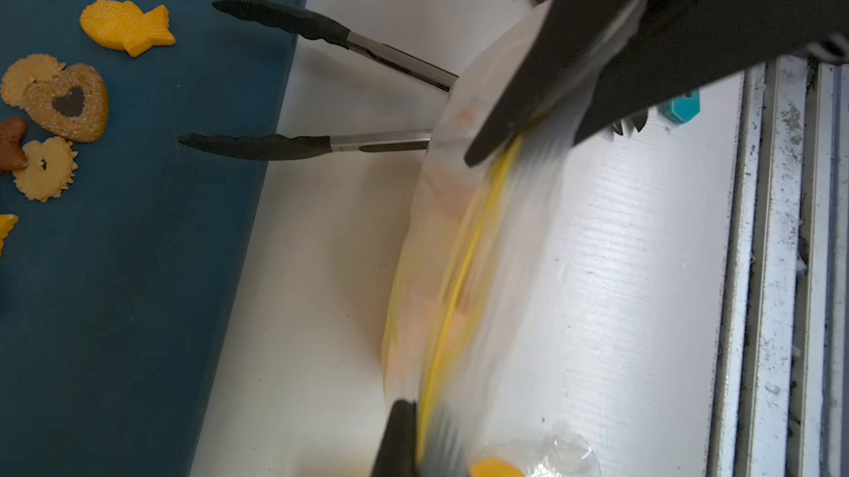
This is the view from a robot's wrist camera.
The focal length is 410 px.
**Question:** Which half of the frame is the worse place to drop a tool that must not touch the orange fish cookie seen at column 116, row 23, left or right?
**Answer:** left

**Question:** To slide the blue tray seen at column 30, row 418 away from the centre of the photo, which side of it should I push, right or left?
**Answer:** right

**Question:** With pixel x increasing to the right, is the orange fish cookie's x-coordinate minus the image centre's x positive or negative?
**Answer:** negative

